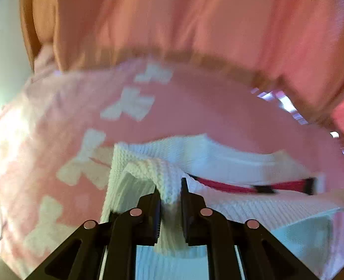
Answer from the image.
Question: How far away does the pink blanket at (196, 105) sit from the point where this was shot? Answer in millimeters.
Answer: 339 millimeters.

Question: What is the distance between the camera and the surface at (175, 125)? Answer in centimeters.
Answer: 29.9 centimeters.

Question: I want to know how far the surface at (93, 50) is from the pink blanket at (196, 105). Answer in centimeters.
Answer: 30.4 centimeters.

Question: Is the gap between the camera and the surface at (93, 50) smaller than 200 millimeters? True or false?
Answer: False.

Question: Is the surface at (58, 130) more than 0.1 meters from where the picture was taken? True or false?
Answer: True.

